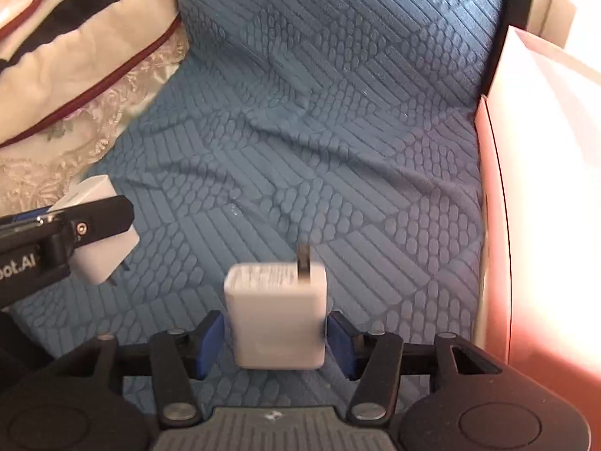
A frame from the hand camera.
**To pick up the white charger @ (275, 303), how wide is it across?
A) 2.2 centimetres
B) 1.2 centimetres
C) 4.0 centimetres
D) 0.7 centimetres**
C

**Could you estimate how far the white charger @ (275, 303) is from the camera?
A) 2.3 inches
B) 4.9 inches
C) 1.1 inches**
B

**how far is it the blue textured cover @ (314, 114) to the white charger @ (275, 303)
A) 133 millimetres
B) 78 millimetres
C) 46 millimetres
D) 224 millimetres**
D

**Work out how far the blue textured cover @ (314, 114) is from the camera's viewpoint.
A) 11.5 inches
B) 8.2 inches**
A

